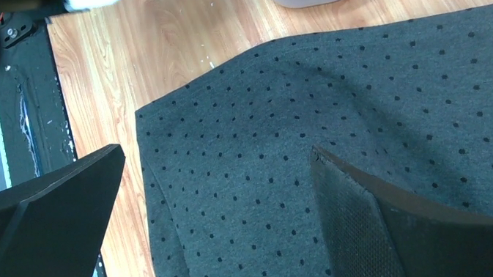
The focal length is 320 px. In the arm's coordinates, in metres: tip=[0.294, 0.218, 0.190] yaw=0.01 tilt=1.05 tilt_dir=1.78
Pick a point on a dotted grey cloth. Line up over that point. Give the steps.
Dotted grey cloth: at (407, 93)
Going straight down, the gripper lands at: (267, 154)
Error right in the image ≈ 0.114 m
Error up in the image ≈ 0.050 m
Image right, in the arm's axes = (cos(yaw), sin(yaw)) = (cos(0.01), sin(0.01)) = (1.000, 0.010)
Image up, in the arm's axes = (-sin(yaw), cos(yaw)) = (-0.010, 1.000)
Move = error right × image right + error up × image up = 0.114 × (1.000, 0.010) + 0.050 × (-0.010, 1.000) = (0.114, 0.051) m
New position = tip + move = (0.294, 0.218) + (0.114, 0.051) = (0.408, 0.269) m
Length of the move = √(0.114² + 0.051²) = 0.125 m
Lined up to begin with (within 0.02 m)? 0.125 ≥ 0.02, so no
